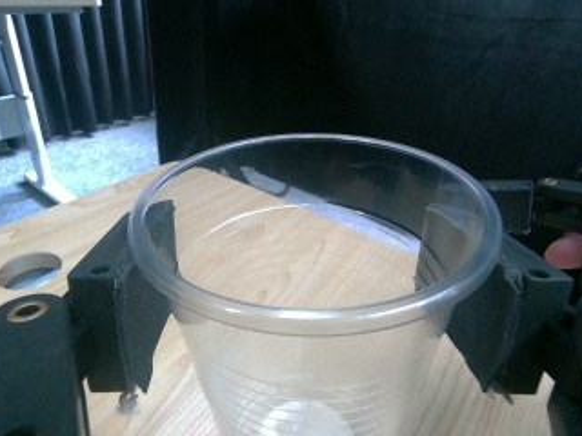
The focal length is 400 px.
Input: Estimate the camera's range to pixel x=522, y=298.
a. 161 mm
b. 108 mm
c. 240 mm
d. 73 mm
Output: d
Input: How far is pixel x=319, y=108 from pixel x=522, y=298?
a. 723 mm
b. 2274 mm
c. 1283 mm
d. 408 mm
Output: c
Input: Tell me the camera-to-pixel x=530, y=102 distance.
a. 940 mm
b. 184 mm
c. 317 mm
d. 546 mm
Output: a
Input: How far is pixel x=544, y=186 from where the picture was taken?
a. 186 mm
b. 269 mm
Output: a
